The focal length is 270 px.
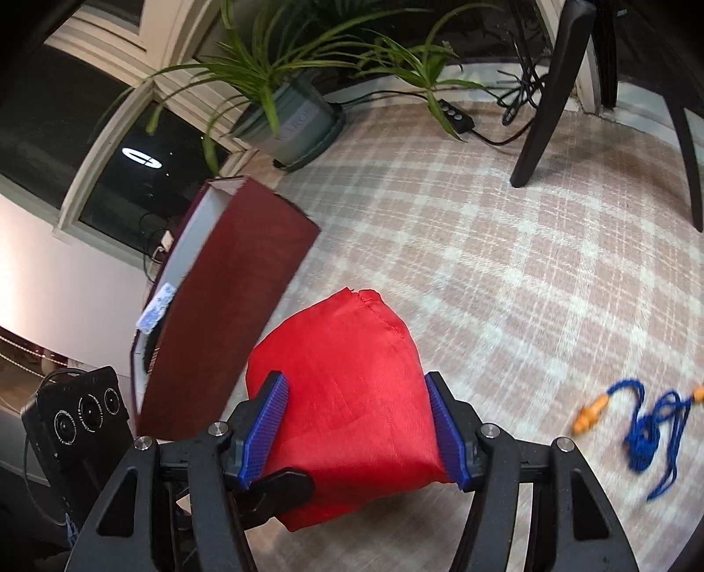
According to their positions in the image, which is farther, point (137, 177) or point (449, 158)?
point (137, 177)

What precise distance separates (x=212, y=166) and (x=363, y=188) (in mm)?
181

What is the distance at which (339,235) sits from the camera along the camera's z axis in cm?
25.8

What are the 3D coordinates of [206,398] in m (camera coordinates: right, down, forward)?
(-0.164, 0.103, 0.259)

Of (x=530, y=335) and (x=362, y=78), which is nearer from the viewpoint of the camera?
(x=530, y=335)

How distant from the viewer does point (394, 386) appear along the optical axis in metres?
0.103

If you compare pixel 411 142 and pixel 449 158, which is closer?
pixel 449 158

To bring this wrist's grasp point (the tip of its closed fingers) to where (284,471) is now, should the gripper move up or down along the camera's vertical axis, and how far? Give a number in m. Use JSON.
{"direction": "down", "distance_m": 0.027}

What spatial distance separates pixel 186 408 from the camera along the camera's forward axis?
9.62 inches

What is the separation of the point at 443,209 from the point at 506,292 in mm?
87

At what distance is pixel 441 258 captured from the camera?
0.187 meters

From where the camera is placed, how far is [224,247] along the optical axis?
0.216m

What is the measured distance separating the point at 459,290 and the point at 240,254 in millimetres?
186

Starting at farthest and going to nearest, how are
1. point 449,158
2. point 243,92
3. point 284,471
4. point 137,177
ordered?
1. point 137,177
2. point 243,92
3. point 449,158
4. point 284,471

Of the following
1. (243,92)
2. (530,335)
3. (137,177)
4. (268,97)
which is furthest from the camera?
(137,177)

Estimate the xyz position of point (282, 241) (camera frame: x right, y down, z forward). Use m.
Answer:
(-0.069, -0.063, 0.253)

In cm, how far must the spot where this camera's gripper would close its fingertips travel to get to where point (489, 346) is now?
8.4

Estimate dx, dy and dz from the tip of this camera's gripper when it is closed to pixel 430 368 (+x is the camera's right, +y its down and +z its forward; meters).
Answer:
(0.048, 0.004, 0.037)

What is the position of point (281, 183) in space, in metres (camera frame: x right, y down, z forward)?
(-0.112, -0.192, 0.386)

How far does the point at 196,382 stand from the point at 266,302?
116 millimetres

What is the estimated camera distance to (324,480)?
0.095 m

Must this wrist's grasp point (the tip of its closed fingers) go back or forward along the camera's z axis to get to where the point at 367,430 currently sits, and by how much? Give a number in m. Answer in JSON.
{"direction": "back", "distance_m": 0.032}

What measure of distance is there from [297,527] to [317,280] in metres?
0.205

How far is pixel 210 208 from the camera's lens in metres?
0.341

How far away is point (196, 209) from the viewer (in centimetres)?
32.8

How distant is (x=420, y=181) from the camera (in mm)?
222

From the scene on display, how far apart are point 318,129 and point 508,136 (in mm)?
256
